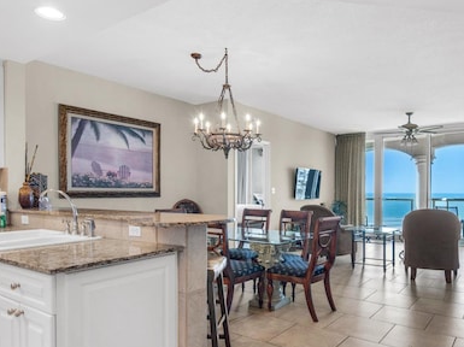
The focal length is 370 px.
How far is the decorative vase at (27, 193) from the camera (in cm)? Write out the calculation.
Edge pixels: (24, 181), (27, 209)
True size ≈ 24.2 cm
Size in the image = √((27 − 24)² + (209 − 181)²) = 28 px
Depth = focal length × true size / size in the image = 370 × 24.2 / 28 = 319.8 cm
